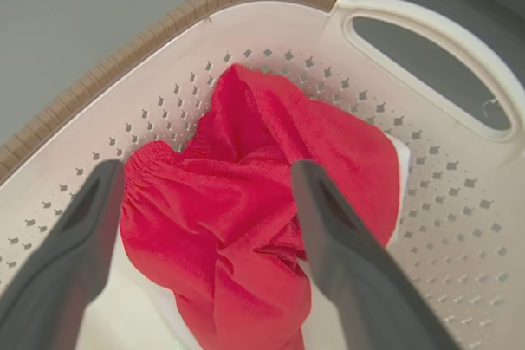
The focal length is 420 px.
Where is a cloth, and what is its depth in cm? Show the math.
Location: (211, 236)
Opposite edges: (182, 315), (322, 103)
Apparent size = √((322 - 182)² + (315 - 103)²) = 254 px
Real size ≈ 15.7 cm
Depth = focal length · real size / apparent size = 420 · 15.7 / 254 = 26.0 cm
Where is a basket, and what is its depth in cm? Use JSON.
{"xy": [496, 249], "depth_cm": 21.5}
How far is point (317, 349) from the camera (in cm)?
27.9
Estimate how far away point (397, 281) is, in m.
0.07
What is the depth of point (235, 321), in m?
0.23
